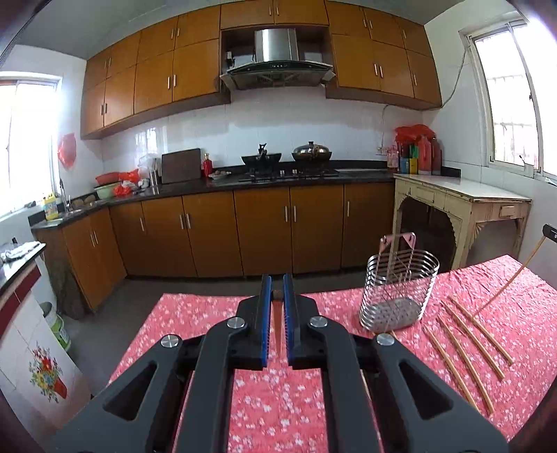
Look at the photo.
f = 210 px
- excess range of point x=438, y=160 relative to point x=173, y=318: 1.15 metres.
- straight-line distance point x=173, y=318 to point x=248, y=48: 2.22 metres.
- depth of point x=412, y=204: 1.39 metres.
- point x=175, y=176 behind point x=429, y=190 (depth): 0.87 metres.
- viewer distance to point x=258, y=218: 1.48 metres.
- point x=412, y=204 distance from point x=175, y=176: 2.05 metres.
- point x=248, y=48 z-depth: 1.52 metres.
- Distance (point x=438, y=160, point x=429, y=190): 0.99 metres.
